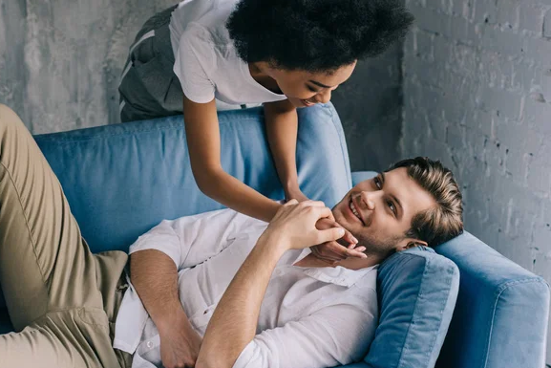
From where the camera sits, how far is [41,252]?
6.08ft

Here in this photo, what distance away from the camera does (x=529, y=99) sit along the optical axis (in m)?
2.40

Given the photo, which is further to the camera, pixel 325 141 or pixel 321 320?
pixel 325 141

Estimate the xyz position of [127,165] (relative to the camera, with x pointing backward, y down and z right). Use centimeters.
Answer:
(-217, -6, -46)

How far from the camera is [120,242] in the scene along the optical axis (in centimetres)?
214

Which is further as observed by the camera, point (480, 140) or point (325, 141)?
point (480, 140)

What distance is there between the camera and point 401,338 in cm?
161

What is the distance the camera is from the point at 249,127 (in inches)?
90.4

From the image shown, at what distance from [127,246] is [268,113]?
609mm

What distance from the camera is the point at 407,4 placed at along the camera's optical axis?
325cm

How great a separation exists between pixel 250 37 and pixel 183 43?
0.22 m

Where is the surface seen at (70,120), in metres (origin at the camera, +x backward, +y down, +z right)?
(-3.20, -0.29, -0.94)

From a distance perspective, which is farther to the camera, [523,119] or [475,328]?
[523,119]

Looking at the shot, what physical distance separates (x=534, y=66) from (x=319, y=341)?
1294mm

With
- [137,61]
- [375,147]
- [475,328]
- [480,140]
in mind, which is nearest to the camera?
[475,328]

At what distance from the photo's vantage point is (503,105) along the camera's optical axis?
2575mm

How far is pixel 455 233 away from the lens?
191 centimetres

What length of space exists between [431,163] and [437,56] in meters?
1.27

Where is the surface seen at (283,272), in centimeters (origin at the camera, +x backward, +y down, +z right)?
(-189, 24, 2)

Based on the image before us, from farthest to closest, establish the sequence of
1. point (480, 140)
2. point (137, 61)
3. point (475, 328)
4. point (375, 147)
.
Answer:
point (375, 147) > point (480, 140) > point (137, 61) > point (475, 328)

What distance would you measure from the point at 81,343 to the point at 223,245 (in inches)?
19.8

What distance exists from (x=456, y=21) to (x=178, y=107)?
129 cm

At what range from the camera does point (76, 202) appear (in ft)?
6.95
